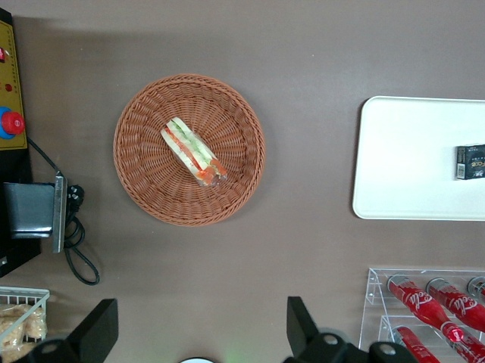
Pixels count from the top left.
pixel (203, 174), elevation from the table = 12.0 cm
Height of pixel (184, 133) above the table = 7.0 cm
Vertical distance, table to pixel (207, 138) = 2.3 cm
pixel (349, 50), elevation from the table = 0.0 cm
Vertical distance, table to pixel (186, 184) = 1.5 cm
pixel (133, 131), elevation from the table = 3.1 cm
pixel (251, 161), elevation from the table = 3.7 cm
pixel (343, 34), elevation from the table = 0.0 cm
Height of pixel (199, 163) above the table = 12.5 cm
